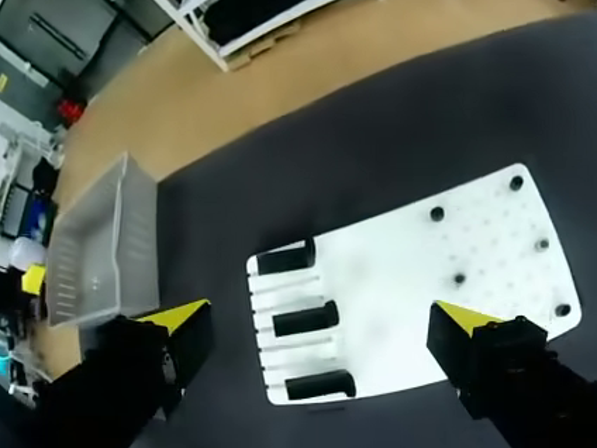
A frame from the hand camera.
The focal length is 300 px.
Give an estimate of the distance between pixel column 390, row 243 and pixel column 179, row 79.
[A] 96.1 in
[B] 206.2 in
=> [A]
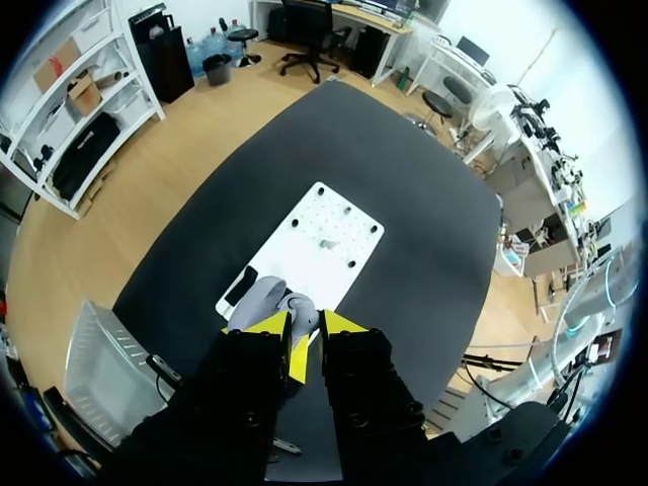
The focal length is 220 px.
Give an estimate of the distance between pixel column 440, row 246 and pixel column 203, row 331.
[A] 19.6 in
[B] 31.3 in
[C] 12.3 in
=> [A]
